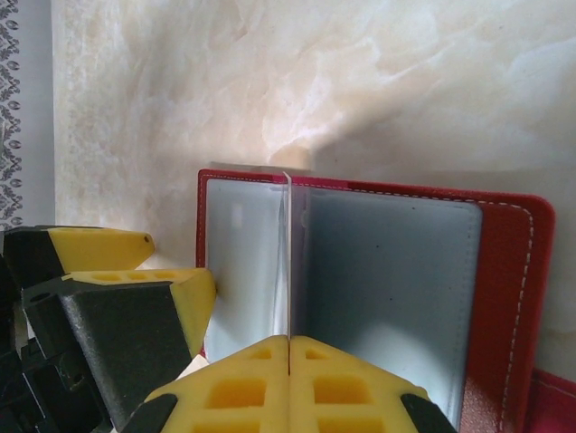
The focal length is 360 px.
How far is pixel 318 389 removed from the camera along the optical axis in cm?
7.0

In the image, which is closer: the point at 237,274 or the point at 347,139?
the point at 347,139

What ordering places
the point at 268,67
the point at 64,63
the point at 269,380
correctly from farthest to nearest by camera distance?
the point at 64,63 → the point at 268,67 → the point at 269,380

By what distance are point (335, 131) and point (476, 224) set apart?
2.37 inches

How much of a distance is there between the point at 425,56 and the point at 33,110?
0.641 metres

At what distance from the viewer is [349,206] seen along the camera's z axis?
11.9cm

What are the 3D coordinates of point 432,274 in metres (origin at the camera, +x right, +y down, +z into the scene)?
(0.040, 0.016, 0.097)

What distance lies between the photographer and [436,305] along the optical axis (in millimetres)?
97

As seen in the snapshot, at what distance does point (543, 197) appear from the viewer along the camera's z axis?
83 millimetres

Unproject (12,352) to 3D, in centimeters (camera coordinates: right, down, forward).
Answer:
(-9.9, 4.9, 12.6)

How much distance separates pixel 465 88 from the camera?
9.6 cm

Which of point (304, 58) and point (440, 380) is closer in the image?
point (440, 380)

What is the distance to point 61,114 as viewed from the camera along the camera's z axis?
1.578 ft

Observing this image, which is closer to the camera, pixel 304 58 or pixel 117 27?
pixel 304 58

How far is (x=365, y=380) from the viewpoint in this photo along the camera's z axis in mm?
68

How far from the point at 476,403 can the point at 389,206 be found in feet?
0.187

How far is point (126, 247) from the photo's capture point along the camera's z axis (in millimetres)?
240

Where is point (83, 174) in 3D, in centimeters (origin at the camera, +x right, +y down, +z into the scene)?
(-23.1, -4.7, 39.9)

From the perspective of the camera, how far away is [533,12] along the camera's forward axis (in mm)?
84

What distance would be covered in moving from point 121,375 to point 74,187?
37.9cm

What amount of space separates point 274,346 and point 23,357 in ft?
0.325

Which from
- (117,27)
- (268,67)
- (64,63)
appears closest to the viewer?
(268,67)

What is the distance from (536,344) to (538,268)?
0.019 metres
